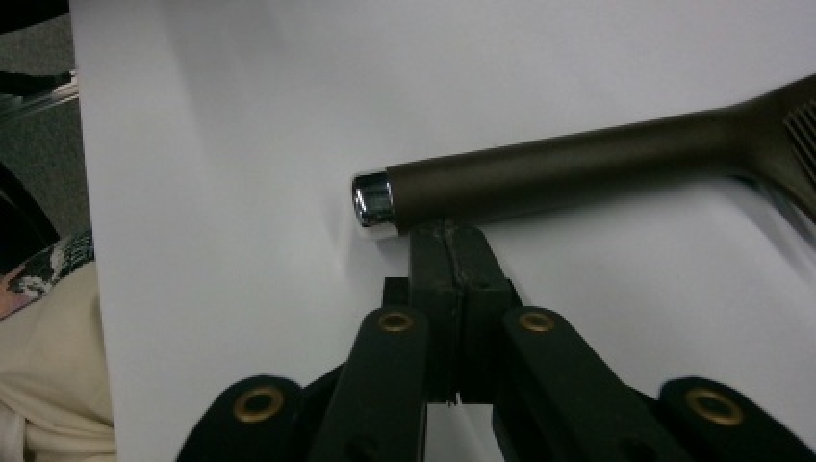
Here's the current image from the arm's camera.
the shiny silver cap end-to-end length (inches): 0.6
